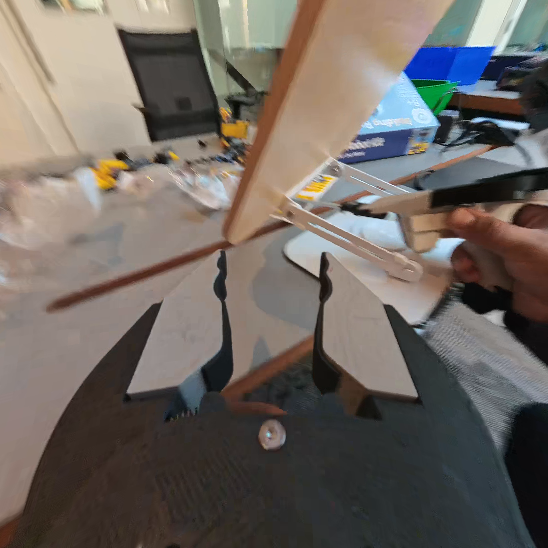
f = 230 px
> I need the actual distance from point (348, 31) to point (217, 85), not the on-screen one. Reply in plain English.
Best guess: 347.7 cm.
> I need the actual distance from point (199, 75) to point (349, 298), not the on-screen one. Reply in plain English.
Best guess: 191.0 cm.
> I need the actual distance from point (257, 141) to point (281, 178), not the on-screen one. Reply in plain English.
Best guess: 7.3 cm.
